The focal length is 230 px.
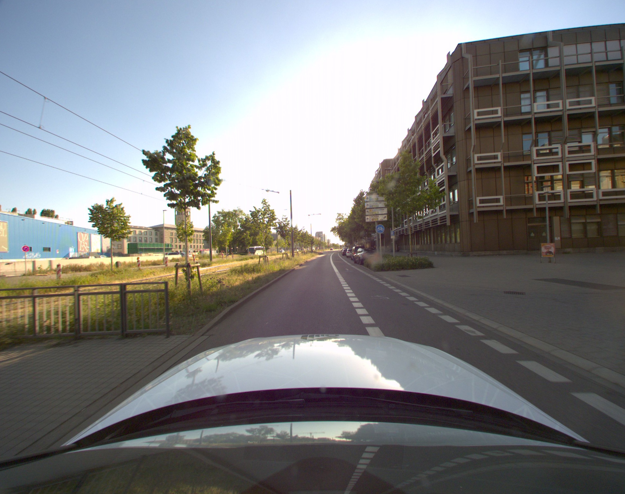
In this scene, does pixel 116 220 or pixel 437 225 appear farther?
pixel 437 225

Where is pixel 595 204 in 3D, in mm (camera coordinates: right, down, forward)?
(24830, -3612, 20867)

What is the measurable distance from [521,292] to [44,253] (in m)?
64.3

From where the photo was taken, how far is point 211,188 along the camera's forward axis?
736cm

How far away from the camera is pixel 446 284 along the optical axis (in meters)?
8.98

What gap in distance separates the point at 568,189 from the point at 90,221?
39.2 m

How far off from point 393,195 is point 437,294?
12722 mm

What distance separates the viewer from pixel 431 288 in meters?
8.22

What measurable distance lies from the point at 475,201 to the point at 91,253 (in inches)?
2739

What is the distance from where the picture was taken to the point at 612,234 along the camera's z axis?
21.5 m

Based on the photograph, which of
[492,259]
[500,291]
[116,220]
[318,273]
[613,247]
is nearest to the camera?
[500,291]

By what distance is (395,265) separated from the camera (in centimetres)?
1595

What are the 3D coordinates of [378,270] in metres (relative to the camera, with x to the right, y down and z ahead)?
(4.21, 1.68, 15.96)

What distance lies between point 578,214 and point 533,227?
134 inches

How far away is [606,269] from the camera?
1088cm

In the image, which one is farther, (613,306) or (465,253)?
(465,253)

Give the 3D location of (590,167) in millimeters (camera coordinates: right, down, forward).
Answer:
(25256, -7107, 21617)

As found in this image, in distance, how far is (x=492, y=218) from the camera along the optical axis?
22.5 meters

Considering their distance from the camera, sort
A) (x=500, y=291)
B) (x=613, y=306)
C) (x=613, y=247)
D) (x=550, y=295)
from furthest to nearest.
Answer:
(x=613, y=247) > (x=500, y=291) > (x=550, y=295) > (x=613, y=306)

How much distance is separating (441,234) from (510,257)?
9365mm

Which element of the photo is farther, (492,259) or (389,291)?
(492,259)

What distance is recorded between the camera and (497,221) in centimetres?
2252

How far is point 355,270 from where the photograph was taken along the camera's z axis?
16460 mm
